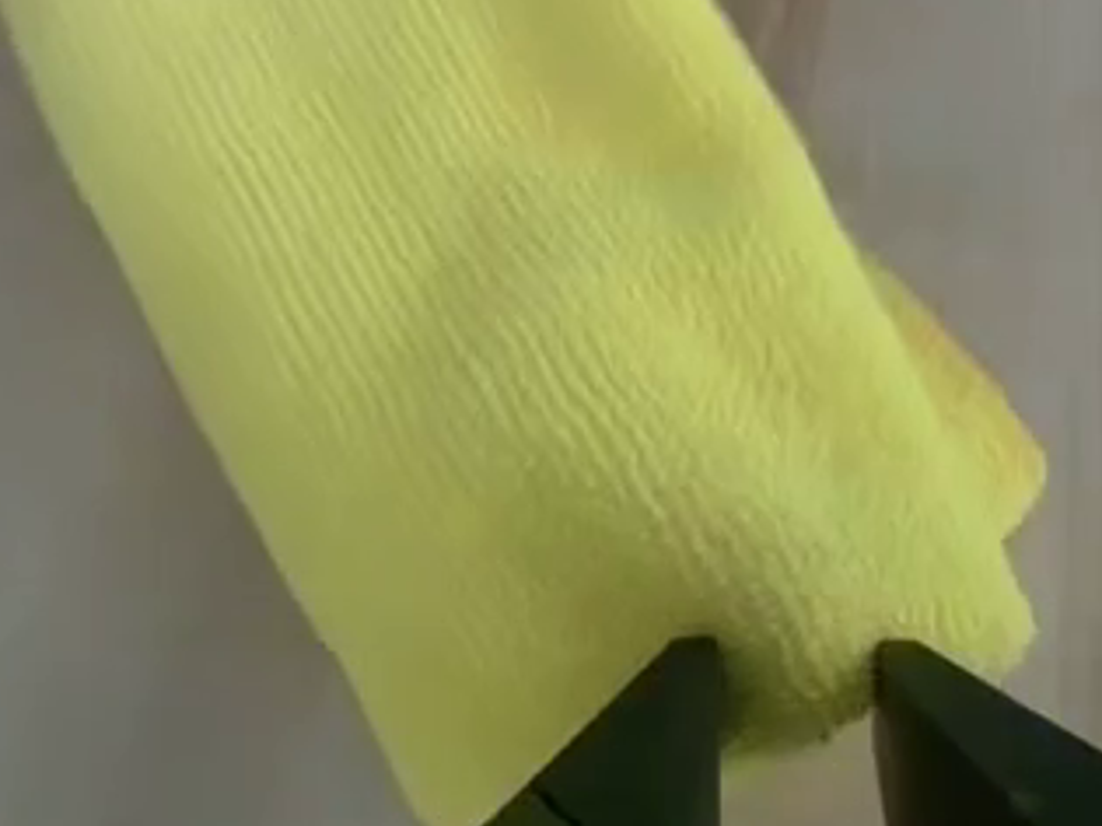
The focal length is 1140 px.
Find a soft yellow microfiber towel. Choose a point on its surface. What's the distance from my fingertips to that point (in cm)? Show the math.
Where the fingertips would meet: at (826, 688), depth ≈ 10.9 cm
Soft yellow microfiber towel: at (599, 425), depth ≈ 11.8 cm
Ahead = object depth - fingertip depth = 11.8 - 10.9 = 0.9 cm
Right of the fingertips ≈ -2.2 cm
Down from the fingertips ≈ -2.6 cm
Straight-line distance = √(ahead² + right² + down²) = √(0.9² + (-2.2)² + (-2.6)²) = 3.5 cm
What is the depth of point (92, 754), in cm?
14.1
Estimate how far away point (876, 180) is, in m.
0.180
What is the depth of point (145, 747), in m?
0.141
